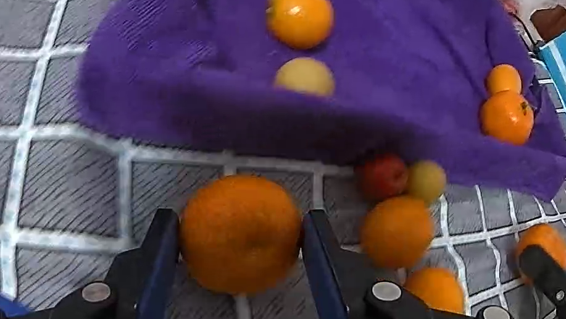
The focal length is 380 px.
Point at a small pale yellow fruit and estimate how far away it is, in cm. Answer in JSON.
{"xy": [302, 75], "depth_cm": 15.9}
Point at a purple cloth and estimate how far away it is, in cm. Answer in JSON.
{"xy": [183, 63], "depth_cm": 12.3}
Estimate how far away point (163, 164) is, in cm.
14.3
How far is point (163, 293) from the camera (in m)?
0.088
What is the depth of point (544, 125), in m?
0.254
